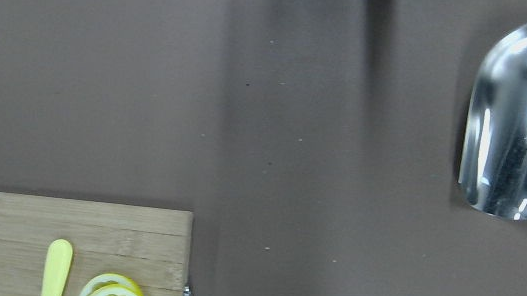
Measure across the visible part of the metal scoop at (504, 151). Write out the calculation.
True size ~ 13.1 cm
Endpoints: (504, 37), (504, 217)
Apparent size = 217 - 37 = 180 px
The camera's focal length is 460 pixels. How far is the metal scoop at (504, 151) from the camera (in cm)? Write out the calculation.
Distance from the camera = focal length * true size / apparent size = 460 * 13.1 / 180 = 33.5 cm
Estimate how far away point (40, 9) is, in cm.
44.7
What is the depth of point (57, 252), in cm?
39.2
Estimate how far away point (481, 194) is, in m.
0.342
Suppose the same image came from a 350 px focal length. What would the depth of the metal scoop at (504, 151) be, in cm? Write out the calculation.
Distance from the camera = focal length * true size / apparent size = 350 * 13.1 / 180 = 25.5 cm
